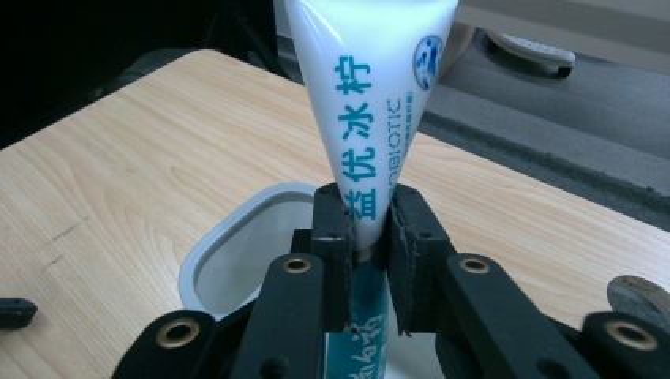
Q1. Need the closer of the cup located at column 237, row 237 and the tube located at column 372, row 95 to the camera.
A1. The tube.

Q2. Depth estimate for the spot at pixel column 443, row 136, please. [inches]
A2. About 50.0 inches.

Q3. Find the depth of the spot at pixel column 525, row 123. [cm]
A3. About 131.1 centimetres.

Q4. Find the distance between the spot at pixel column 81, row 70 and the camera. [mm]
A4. About 1252 millimetres.

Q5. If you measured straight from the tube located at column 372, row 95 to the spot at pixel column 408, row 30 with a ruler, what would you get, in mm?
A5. About 15 millimetres.

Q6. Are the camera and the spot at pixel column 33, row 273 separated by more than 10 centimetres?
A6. Yes.

